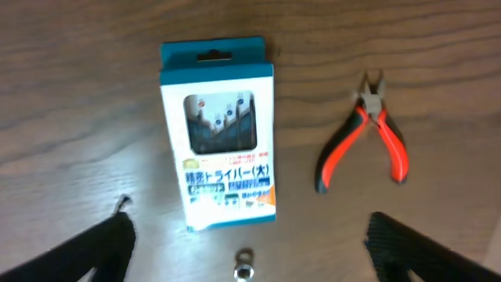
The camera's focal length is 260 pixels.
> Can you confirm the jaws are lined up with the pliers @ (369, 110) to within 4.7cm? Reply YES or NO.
NO
